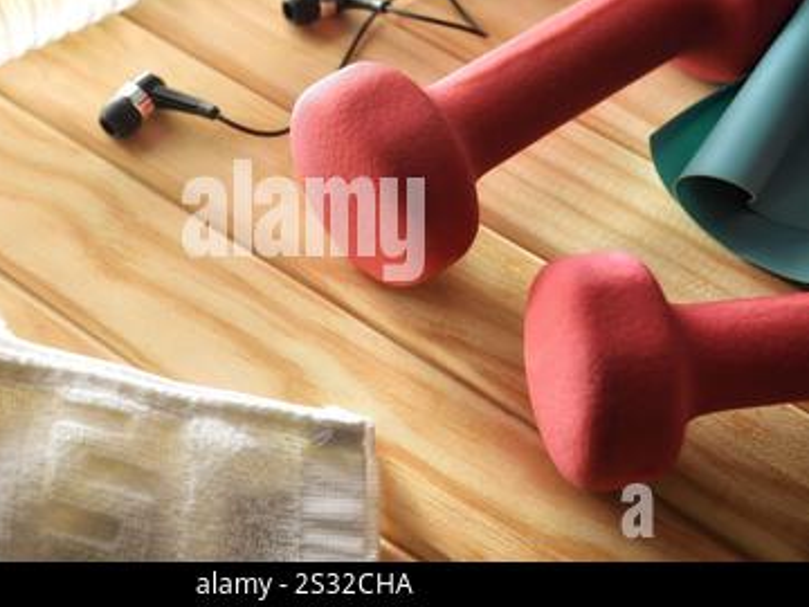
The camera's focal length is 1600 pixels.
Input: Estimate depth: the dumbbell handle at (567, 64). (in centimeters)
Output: 46.1 centimeters.
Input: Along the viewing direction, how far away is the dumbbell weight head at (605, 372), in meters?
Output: 0.398 meters.
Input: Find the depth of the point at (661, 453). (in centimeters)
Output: 40.7 centimeters.
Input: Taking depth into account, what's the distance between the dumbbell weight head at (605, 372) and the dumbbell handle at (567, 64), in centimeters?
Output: 10.5 centimeters.
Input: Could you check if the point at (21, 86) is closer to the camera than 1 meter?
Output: Yes.
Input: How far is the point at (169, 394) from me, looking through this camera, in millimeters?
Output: 420 millimeters.
